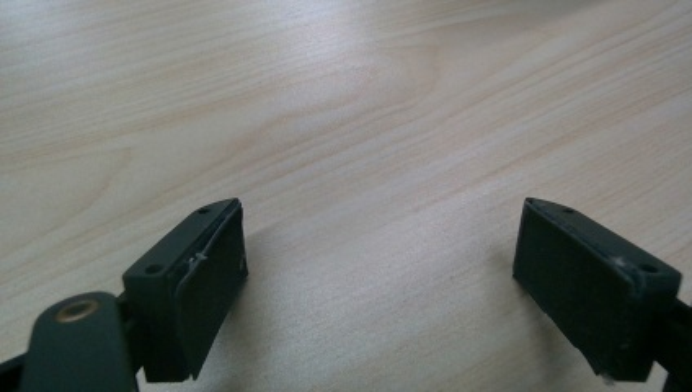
How far off is pixel column 265, row 40 from whoever took this picture in cm?
Answer: 15.2 cm.
Pixel column 150, row 75 vs pixel column 23, row 319: is the first one farther from the camera? (yes/no)
Answer: Yes.
Is pixel column 270, row 92 or pixel column 330, row 337 the nearer one?
Answer: Pixel column 330, row 337.
